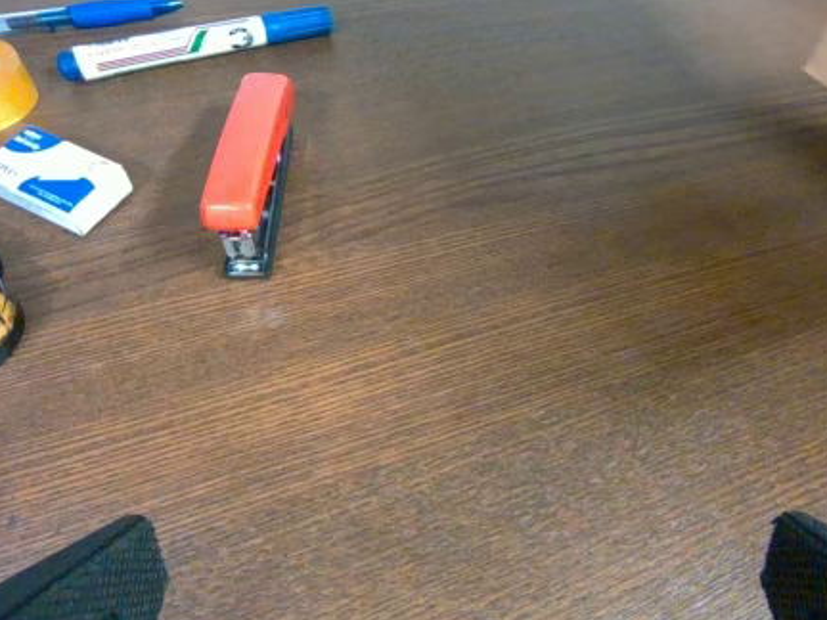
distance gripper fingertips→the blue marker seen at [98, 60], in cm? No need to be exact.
32 centimetres

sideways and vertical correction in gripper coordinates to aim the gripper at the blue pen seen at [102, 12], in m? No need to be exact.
left 0.20 metres, then up 0.08 metres

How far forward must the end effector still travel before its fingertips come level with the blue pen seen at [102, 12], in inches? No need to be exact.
12 inches

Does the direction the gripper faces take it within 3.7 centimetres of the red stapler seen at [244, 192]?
no

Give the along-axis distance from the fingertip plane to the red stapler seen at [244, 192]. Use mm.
148 millimetres

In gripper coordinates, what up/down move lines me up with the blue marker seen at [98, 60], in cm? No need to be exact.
up 6 centimetres

